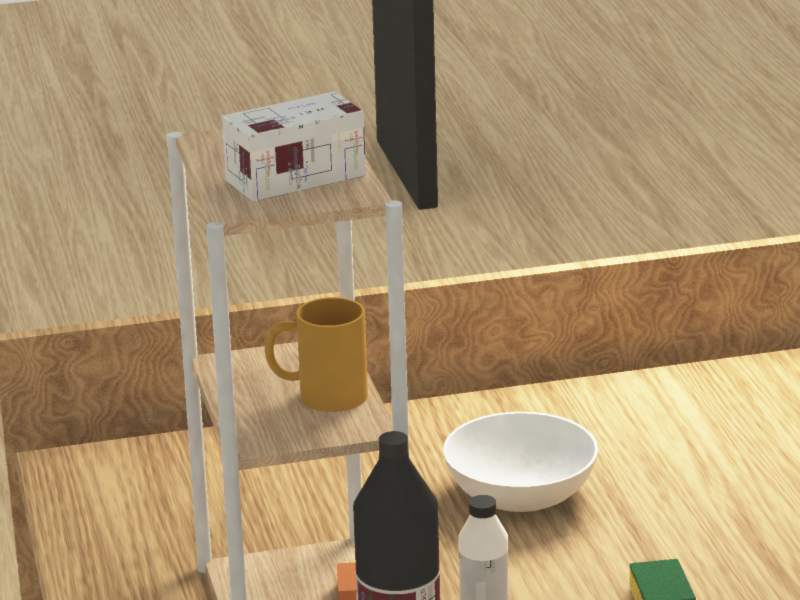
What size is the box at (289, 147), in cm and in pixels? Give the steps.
True size ~ 14.4 cm
Opposite edges: (225, 161), (363, 131)
Apparent size = sqrt((363 - 225)**2 + (161 - 131)**2) = 141 px
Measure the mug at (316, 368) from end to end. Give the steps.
True size ~ 11.9 cm
Opposite edges: (314, 300), (318, 410)
Apparent size = sqrt((318 - 314)**2 + (410 - 300)**2) = 110 px
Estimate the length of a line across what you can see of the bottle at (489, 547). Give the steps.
True size ~ 5.3 cm
Opposite edges: (459, 547), (507, 547)
Apparent size = 507 - 459 = 48 px
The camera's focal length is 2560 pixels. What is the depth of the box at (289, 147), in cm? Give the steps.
Distance from the camera = focal length * true size / apparent size = 2560 * 14.4 / 141 = 261.4 cm
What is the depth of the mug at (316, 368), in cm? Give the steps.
Distance from the camera = focal length * true size / apparent size = 2560 * 11.9 / 110 = 276.9 cm
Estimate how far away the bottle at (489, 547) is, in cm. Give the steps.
Distance from the camera = focal length * true size / apparent size = 2560 * 5.3 / 48 = 282.7 cm
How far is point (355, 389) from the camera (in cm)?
273.9
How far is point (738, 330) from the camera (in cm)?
348.0
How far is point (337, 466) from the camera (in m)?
3.20
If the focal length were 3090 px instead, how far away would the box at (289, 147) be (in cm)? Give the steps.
Distance from the camera = focal length * true size / apparent size = 3090 * 14.4 / 141 = 315.6 cm
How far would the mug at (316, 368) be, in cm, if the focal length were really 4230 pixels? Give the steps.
Distance from the camera = focal length * true size / apparent size = 4230 * 11.9 / 110 = 457.6 cm
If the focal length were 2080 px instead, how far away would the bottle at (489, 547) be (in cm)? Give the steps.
Distance from the camera = focal length * true size / apparent size = 2080 * 5.3 / 48 = 229.7 cm
